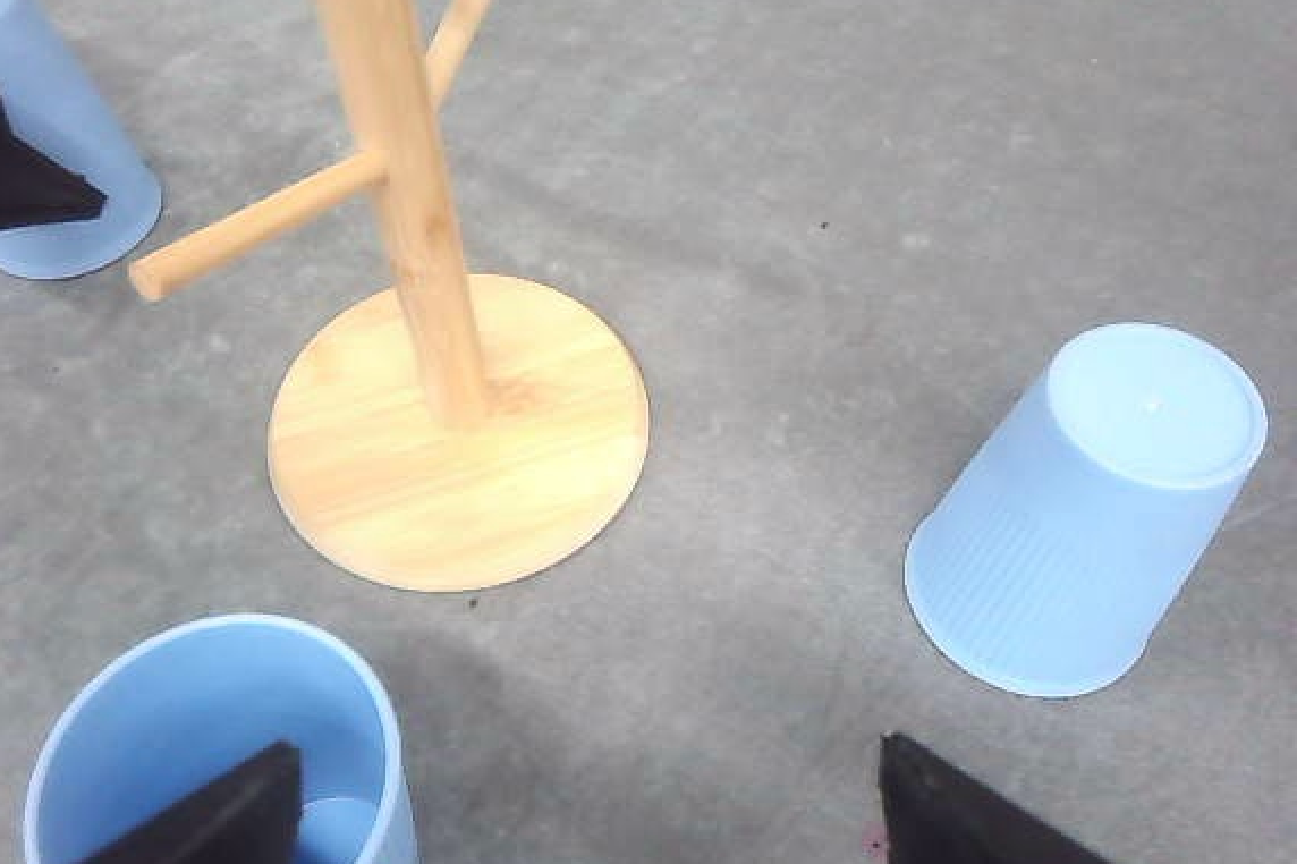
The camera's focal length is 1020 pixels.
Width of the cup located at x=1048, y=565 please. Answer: 68 mm.
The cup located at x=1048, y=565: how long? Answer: 125 mm.
